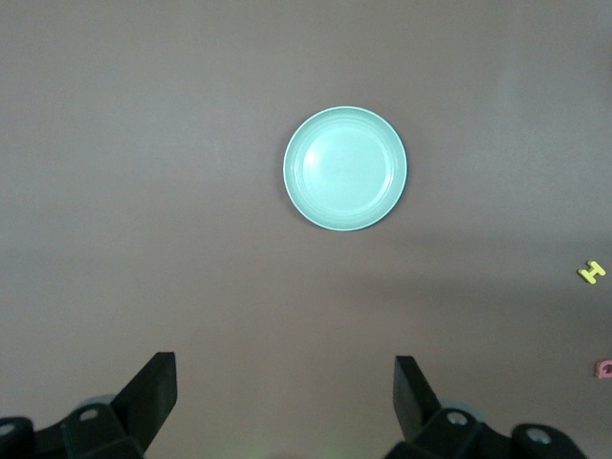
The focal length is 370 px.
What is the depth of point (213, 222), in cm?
65.0
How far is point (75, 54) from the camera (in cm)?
61.8
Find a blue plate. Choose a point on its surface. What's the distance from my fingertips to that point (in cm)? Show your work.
Where the fingertips would meet: pixel (285, 373), depth ≈ 16.4 cm
Blue plate: pixel (345, 167), depth ≈ 62.2 cm
Ahead = object depth − fingertip depth = 62.2 − 16.4 = 45.8 cm
Right of the fingertips ≈ 7.2 cm
Down from the fingertips ≈ -17.3 cm
Distance = √(ahead² + right² + down²) = √(45.8² + 7.2² + (-17.3)²) = 49.5 cm
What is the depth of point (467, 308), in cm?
65.2
